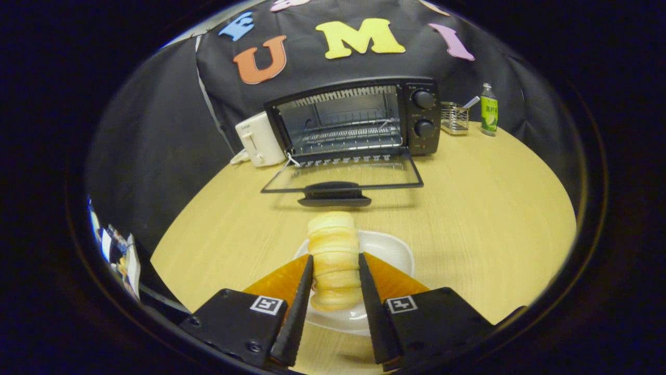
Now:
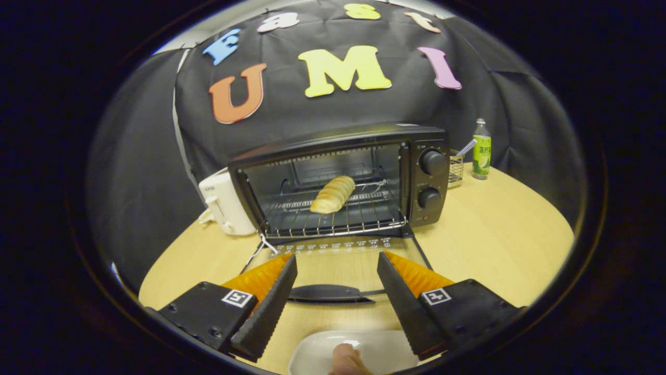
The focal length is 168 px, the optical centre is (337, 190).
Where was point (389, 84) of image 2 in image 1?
[403, 49]
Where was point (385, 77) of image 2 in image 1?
[398, 43]
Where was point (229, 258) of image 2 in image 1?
[257, 184]
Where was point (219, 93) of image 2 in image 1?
[244, 61]
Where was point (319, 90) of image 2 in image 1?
[337, 53]
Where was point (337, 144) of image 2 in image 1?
[348, 85]
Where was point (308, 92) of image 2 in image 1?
[328, 55]
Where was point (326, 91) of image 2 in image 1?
[344, 54]
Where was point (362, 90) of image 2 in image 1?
[378, 54]
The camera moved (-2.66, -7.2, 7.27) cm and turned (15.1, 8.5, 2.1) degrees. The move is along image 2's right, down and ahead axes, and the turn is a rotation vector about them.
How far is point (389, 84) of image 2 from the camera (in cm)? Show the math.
Match in image 1: (403, 49)
Lens distortion: too large to triangulate
Depth ≈ 51.9 cm
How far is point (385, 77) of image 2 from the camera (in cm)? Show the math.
Match in image 1: (398, 43)
Lens distortion: too large to triangulate
Depth ≈ 50.8 cm
